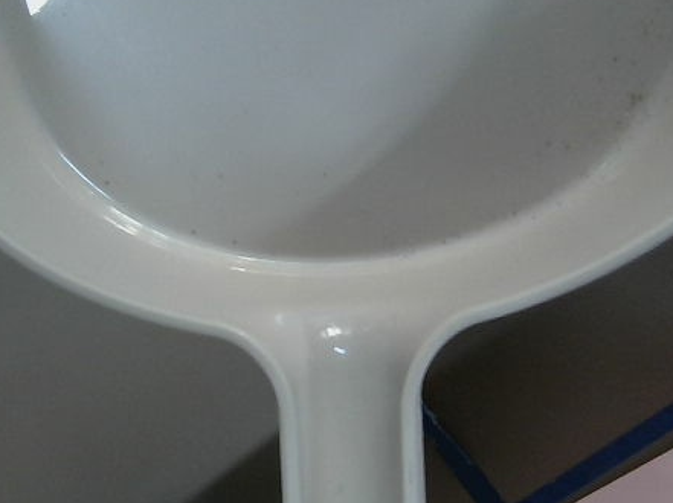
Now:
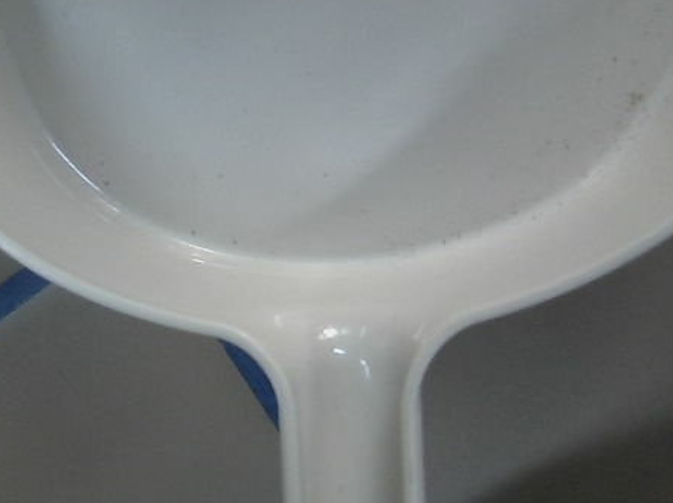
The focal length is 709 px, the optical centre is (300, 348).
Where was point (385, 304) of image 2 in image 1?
moved
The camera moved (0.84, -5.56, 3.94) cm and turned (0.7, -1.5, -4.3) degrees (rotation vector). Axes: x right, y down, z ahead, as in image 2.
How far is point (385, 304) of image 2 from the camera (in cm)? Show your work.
Match in image 1: it moved, so can't triangulate
Estimated depth ≈ 16.1 cm
